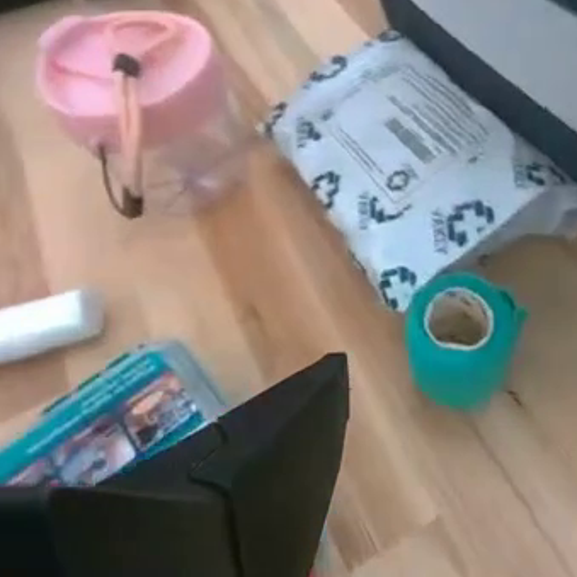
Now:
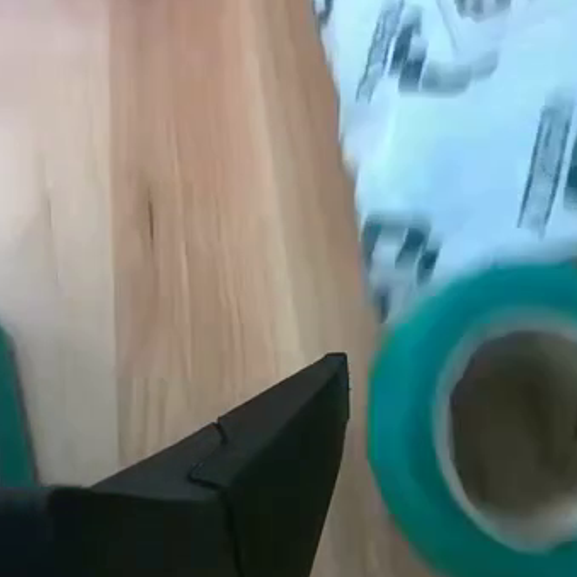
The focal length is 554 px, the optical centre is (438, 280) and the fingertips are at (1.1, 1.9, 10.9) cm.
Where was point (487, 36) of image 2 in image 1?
[404, 196]
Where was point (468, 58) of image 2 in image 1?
[400, 205]
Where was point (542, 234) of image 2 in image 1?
[446, 252]
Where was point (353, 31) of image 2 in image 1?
[348, 206]
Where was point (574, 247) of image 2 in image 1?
[458, 254]
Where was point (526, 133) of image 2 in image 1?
[429, 222]
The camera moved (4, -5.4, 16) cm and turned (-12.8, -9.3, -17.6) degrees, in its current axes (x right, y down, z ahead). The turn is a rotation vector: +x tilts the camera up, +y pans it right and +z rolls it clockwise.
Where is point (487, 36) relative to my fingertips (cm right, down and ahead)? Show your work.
In image 1: (404, 196)
Lens distortion: small
Corrected for the turn = (404, 196) rotated by (12.8, 9.3, 17.6) degrees = (543, 71)
Disparity in x = 543 - 487 = 56 px
Pixels from centre = 543 - 438 = 105 px
Depth = (focal length * move right - pixels from centre * move ahead) / disparity = (554 * 4 - 105 * 16) / 56 = (2216 - 1680) / 56 = 536 / 56 = 9.6 cm
Right of the camera = (x - centre x) * depth / focal length = (487 - 438) * 9.6 / 554 = 0.8 cm
Down from the camera = (y - centre y) * depth / focal length = (36 - 280) * 9.6 / 554 = -4.2 cm
From the fingertips = (right, down, depth) - fingertips = (0.8, -4.2, 9.6) - (1.1, 1.9, 10.9) = (-0.3, -6.1, -1.3) cm
Between the fingers? no
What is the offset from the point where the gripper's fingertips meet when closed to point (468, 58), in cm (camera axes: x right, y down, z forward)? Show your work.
In image 1: (400, 205)
Lens distortion: small
Corrected for the turn = (400, 205) rotated by (12.8, 9.3, 17.6) degrees = (535, 79)
Disparity in x = 535 - 468 = 67 px
Pixels from centre = 535 - 438 = 97 px
Depth = (focal length * move right - pixels from centre * move ahead) / disparity = (554 * 4 - 97 * 16) / 67 = (2216 - 1552) / 67 = 664 / 67 = 9.9 cm
Right of the camera = (x - centre x) * depth / focal length = (468 - 438) * 9.9 / 554 = 0.5 cm
Down from the camera = (y - centre y) * depth / focal length = (58 - 280) * 9.9 / 554 = -4.0 cm
From the fingertips = (right, down, depth) - fingertips = (0.5, -4.0, 9.9) - (1.1, 1.9, 10.9) = (-0.6, -5.9, -1.0) cm
Between the fingers? no
